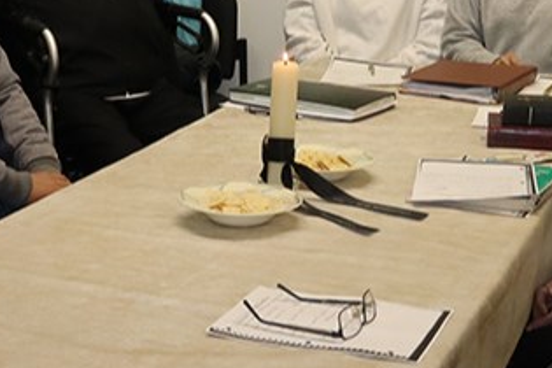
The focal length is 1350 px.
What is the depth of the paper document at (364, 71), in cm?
330.1
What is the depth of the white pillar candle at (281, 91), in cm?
213.9
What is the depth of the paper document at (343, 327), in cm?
163.2
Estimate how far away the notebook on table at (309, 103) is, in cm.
289.8
